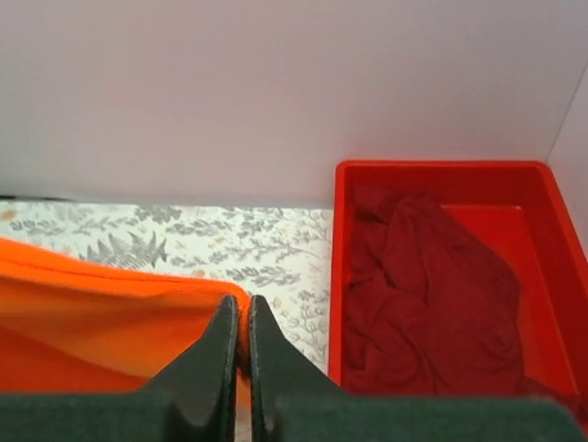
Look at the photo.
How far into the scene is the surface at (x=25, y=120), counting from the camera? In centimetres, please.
Estimated at 74.8 cm.
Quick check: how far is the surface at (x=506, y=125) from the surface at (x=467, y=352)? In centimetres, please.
Somewhere around 31.6 cm.
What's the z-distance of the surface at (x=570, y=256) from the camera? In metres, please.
The camera is 0.624 m from the surface at (x=570, y=256).
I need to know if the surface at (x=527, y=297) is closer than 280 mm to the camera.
No.
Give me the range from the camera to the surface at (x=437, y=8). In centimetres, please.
Its depth is about 60.2 cm.
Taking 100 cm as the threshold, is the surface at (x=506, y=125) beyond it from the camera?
No.
